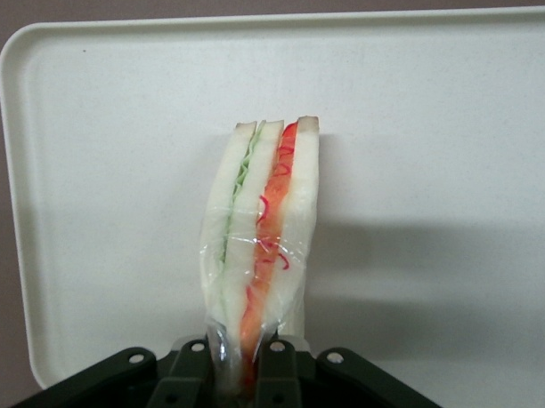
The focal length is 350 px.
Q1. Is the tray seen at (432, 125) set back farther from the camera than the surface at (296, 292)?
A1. Yes.

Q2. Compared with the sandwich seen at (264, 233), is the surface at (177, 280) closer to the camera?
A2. No.

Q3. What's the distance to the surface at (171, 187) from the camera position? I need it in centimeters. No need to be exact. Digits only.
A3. 23

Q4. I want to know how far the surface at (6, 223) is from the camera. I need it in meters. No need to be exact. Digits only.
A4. 0.25

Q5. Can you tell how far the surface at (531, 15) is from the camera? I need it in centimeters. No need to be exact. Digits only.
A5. 19

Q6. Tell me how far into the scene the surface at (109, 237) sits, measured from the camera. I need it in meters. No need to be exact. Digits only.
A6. 0.24

